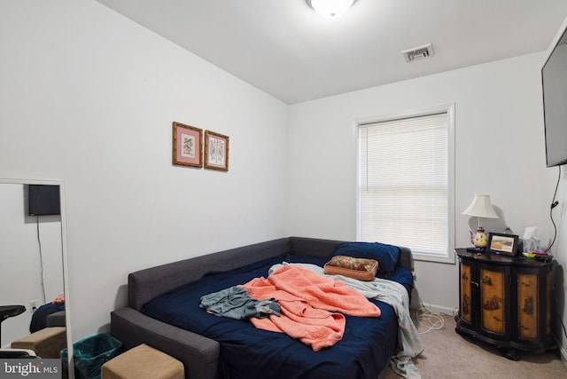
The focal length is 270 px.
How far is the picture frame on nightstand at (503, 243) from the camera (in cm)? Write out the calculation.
Edges: (487, 244), (518, 244)
Actual size ≈ 28.5 cm
Size in the image = 518 − 487 = 31 px
Depth = focal length × actual size ÷ size in the image = 270 × 28.5 ÷ 31 = 248.2 cm
